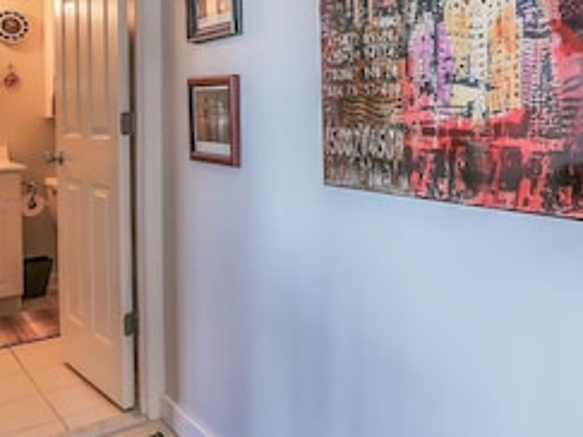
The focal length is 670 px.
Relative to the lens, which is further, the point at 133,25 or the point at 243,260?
the point at 133,25

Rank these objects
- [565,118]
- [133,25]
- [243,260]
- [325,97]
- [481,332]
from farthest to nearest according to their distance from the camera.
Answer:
[133,25]
[243,260]
[325,97]
[481,332]
[565,118]

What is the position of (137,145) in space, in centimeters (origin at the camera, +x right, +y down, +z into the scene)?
(-55, -29, 283)

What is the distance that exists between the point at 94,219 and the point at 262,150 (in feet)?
4.30

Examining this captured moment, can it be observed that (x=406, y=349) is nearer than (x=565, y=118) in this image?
No

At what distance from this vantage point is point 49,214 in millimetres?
5136

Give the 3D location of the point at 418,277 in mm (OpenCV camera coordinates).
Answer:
(277, 128, 1457)

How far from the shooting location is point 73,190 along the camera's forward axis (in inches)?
132

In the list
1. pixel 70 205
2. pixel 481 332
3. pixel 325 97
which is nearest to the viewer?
pixel 481 332

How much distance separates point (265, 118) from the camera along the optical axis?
2018mm

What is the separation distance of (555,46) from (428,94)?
0.35 meters

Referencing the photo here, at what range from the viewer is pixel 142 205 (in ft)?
9.24

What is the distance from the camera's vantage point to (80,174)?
3.25m

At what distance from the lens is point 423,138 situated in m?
1.37

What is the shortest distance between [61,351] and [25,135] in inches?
72.5

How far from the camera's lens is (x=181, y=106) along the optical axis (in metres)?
2.61

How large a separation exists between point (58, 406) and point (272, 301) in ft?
4.81

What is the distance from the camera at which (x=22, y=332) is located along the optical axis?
4243 millimetres

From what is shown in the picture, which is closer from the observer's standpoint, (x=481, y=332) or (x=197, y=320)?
(x=481, y=332)

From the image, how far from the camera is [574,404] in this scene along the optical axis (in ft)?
3.64

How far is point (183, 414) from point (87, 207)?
1.00 m

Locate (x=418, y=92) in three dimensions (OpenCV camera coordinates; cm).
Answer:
(26, -26, 137)

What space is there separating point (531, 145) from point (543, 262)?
210 mm
